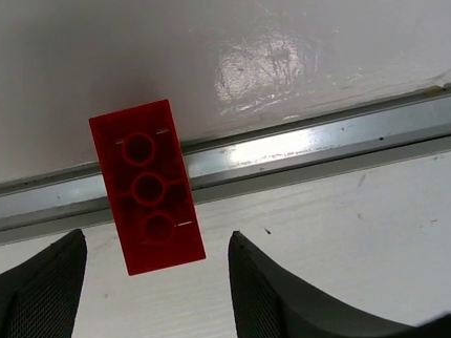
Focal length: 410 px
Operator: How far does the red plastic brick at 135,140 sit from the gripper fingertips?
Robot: 38 mm
